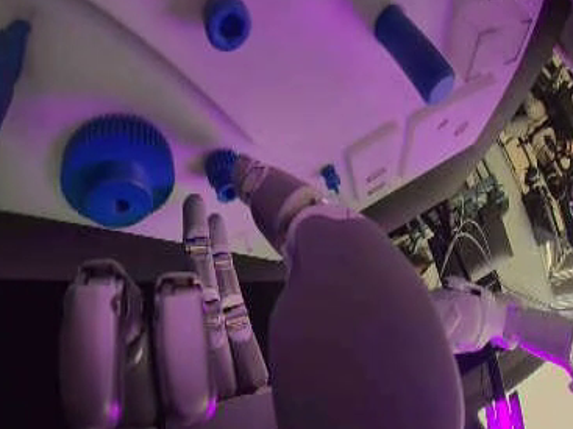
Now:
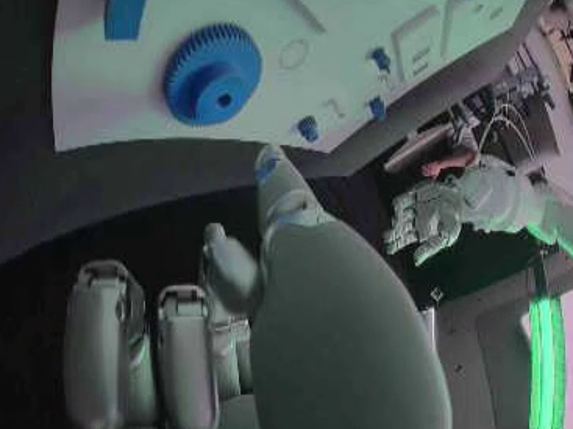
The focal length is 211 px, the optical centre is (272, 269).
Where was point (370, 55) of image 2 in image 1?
[318, 171]
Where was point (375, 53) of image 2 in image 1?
[324, 170]
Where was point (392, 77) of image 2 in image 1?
[343, 196]
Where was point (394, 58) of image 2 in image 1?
[346, 177]
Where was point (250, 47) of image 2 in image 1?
[148, 149]
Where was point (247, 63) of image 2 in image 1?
[145, 168]
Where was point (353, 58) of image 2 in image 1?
[297, 173]
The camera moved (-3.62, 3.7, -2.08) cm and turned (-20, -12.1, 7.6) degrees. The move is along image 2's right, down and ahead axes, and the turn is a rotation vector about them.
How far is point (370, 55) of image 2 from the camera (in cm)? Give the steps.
In image 1: (318, 171)
Lens distortion: too large to triangulate
Depth by eye: about 15.5 cm
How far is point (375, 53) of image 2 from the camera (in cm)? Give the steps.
In image 1: (324, 170)
Lens distortion: too large to triangulate
Depth by eye: about 15.2 cm
